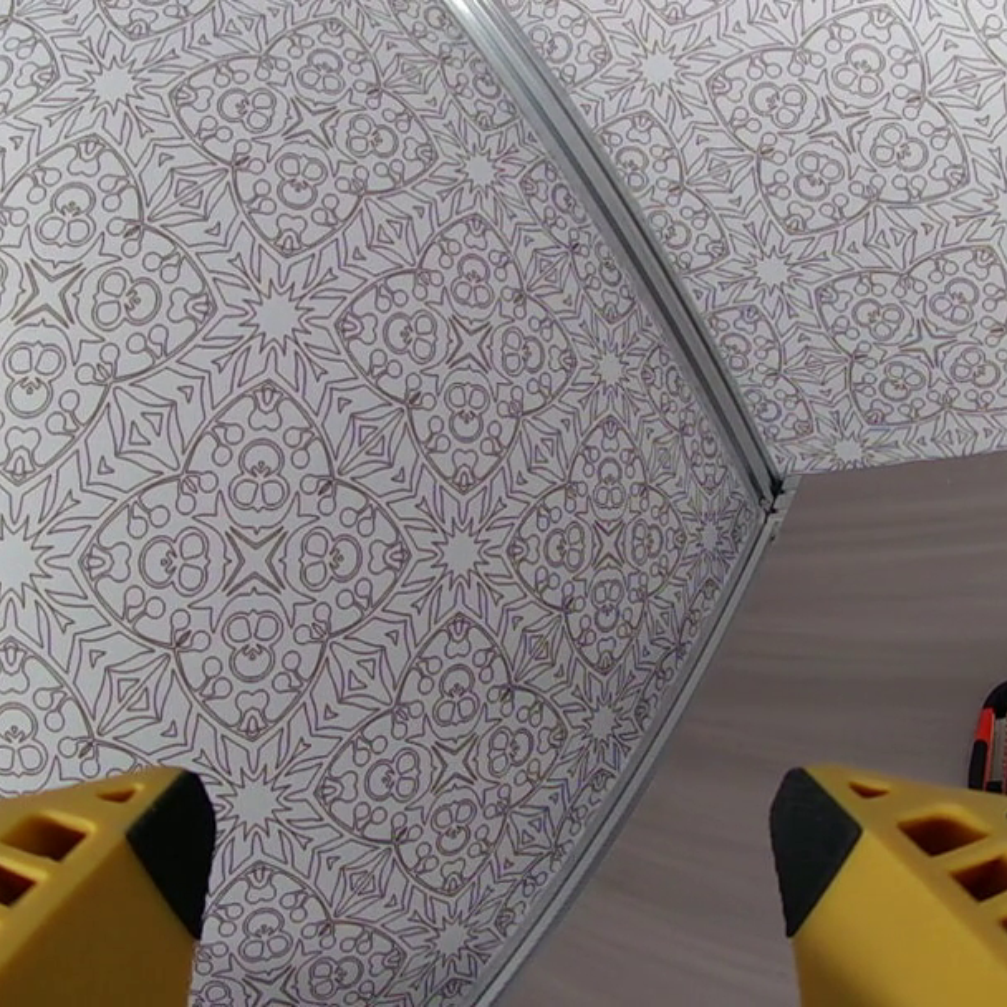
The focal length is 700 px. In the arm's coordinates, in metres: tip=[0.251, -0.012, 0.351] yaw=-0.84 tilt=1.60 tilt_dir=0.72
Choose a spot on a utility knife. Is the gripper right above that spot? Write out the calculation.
Utility knife: pixel (1004, 732)
Going straight down, the gripper lands: below the picture
Gap right in the picture ≈ 0.174 m
Gap up in the picture ≈ 0.149 m
Picture right, in the arm's axes = (cos(yaw), sin(yaw)) = (cos(-0.84), sin(-0.84)) = (0.667, -0.745)
Picture up, in the arm's axes = (-sin(yaw), cos(yaw)) = (0.745, 0.667)
Move = gap right × picture right + gap up × picture up = 0.174 × (0.667, -0.745) + 0.149 × (0.745, 0.667) = (0.227, -0.030) m
Target = tip + move = (0.251, -0.012) + (0.227, -0.030) = (0.478, -0.042) m
Distance to move = √(0.227² + (-0.030)²) = 0.229 m
Lined up (within 0.02 m)? 0.229 ≥ 0.02, so no
